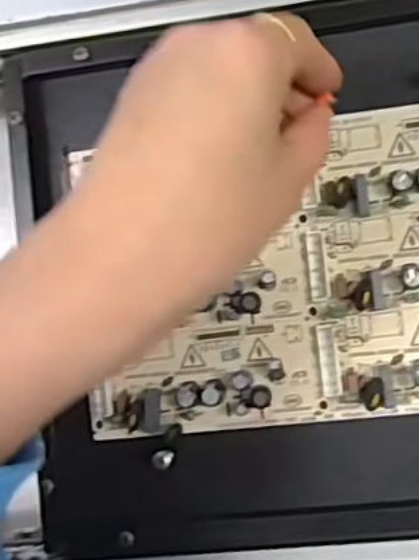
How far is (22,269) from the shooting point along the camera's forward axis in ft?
0.757

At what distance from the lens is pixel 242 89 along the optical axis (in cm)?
22.2

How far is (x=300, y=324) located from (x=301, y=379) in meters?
0.025

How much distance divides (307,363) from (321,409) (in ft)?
0.070

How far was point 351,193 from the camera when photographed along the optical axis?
326 millimetres

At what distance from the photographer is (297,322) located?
1.114 feet

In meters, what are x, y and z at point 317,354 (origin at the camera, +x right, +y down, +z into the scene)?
(0.050, 0.033, 0.337)

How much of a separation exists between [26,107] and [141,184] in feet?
0.535

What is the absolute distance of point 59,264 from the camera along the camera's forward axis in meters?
0.227

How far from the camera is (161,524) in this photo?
1.132 ft

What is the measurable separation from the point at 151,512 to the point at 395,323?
0.138 metres

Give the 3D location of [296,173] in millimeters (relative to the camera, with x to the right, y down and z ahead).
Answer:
(30, -37, 254)

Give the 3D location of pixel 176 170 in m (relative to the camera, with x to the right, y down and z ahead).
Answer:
(-0.010, -0.033, 0.224)

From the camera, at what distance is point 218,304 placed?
0.347 m

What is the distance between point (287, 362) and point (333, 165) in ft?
0.303

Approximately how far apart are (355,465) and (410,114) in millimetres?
160

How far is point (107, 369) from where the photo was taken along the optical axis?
22.8 cm

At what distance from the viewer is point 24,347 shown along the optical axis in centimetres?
22.3
